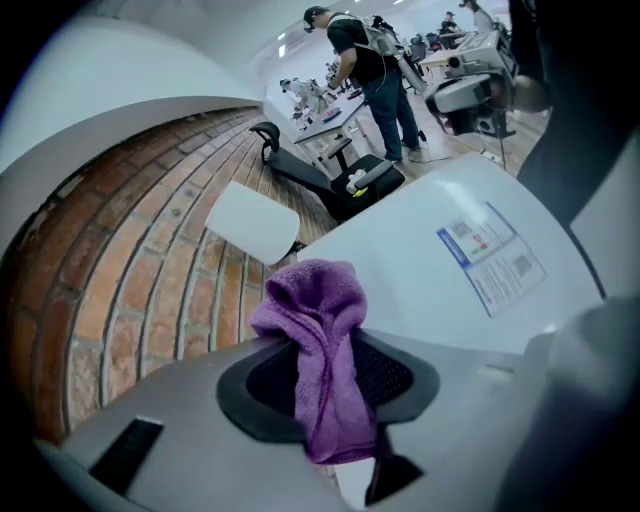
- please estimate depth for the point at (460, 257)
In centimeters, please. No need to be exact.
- 10 centimeters or so.
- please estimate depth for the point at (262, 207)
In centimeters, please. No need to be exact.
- 30 centimeters or so.
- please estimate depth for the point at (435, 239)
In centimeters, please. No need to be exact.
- 12 centimeters or so.
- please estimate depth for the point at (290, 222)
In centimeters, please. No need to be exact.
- 34 centimeters or so.
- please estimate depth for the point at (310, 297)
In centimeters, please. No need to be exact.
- 9 centimeters or so.
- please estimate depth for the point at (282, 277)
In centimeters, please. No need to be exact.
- 9 centimeters or so.
